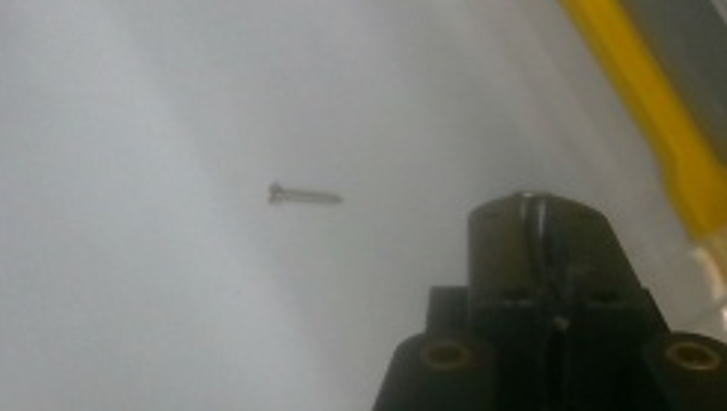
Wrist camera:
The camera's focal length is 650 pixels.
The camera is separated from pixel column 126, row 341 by 23.4 centimetres.
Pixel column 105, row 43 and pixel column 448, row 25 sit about 12.1 centimetres from each other.
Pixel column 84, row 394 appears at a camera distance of 23.3 centimetres.
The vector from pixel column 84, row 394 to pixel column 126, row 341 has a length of 2.2 centimetres.
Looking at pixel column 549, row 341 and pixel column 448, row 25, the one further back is pixel column 448, row 25.
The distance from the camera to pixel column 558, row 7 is 23.5 centimetres.
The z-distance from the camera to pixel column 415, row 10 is 23.9 centimetres.
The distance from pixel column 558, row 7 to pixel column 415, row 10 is 5.3 centimetres.
